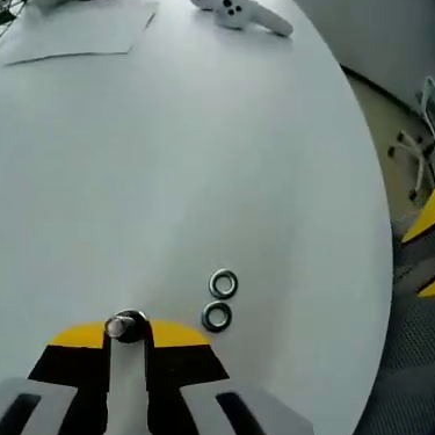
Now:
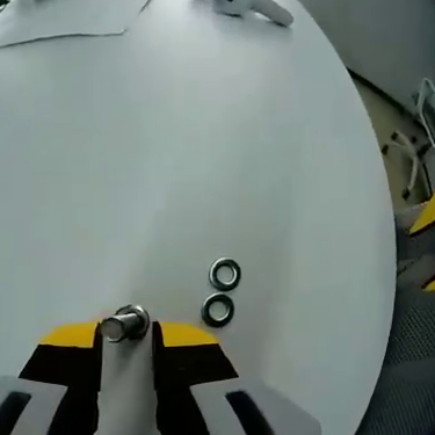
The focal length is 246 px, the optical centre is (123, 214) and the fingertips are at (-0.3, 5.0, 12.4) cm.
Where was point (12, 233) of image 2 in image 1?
[27, 245]
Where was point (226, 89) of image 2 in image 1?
[228, 105]
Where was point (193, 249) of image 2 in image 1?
[197, 258]
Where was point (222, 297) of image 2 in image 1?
[221, 305]
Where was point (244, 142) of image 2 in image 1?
[245, 155]
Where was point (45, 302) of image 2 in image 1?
[58, 307]
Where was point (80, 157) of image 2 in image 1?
[91, 173]
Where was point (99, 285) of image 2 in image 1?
[109, 293]
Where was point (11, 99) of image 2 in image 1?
[23, 117]
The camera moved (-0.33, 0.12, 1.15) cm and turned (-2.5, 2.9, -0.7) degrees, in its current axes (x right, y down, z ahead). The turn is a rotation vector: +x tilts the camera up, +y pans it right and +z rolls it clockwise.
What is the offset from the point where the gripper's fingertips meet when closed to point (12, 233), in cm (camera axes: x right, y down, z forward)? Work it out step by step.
Match in image 1: (27, 245)
Lens distortion: small
Without the rotation = (27, 245) rotated by (2.5, -2.9, 0.7) degrees = (13, 233)
Shift in x = 13 - 12 = 1 px, too small to triangulate
Depth by eye ≈ 16.2 cm
Right of the camera ≈ -7.9 cm
Down from the camera ≈ 1.4 cm
From the fingertips = (right, down, depth) - fingertips = (-7.9, 1.4, 16.2) - (-0.3, 5.0, 12.4) = (-7.6, -3.6, 3.8) cm
Would the fingertips close on that exact spot? no
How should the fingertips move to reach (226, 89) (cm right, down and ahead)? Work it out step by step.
Match in image 1: (228, 105)
Lens distortion: too large to triangulate
Depth by eye ≈ 18.7 cm
Right of the camera ≈ 9.3 cm
Down from the camera ≈ -11.2 cm
From the fingertips = (right, down, depth) - fingertips = (9.3, -11.2, 18.7) - (-0.3, 5.0, 12.4) = (9.6, -16.2, 6.3) cm
Would the fingertips close on that exact spot? no
